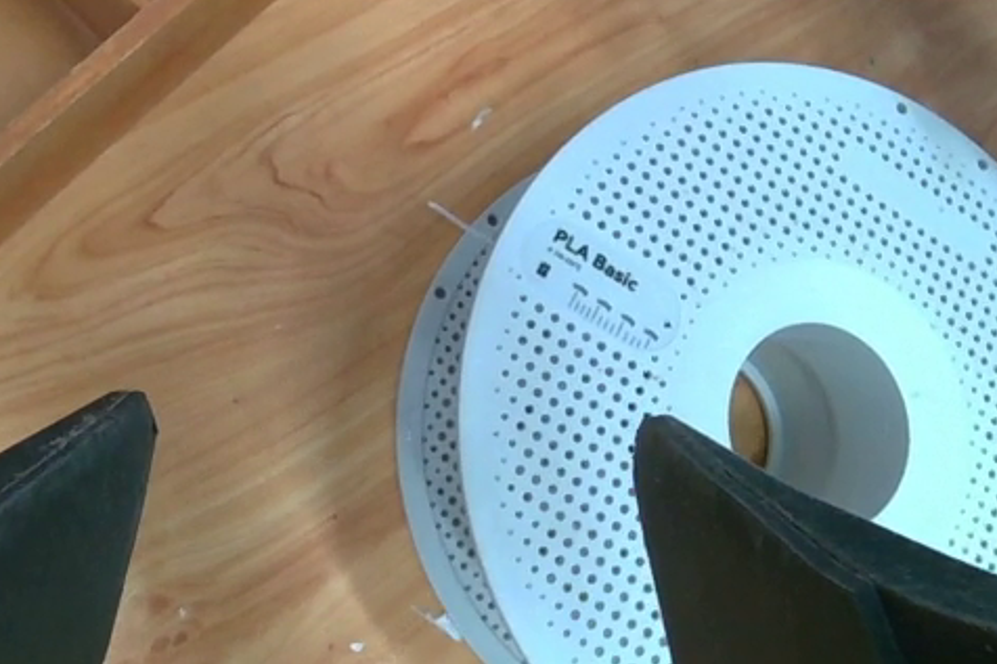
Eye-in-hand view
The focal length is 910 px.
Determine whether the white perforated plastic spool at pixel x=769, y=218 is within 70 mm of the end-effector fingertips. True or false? false
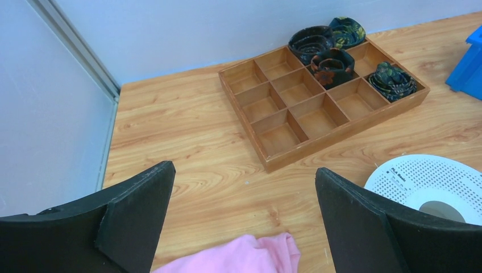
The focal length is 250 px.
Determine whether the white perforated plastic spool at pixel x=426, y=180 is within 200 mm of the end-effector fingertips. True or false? false
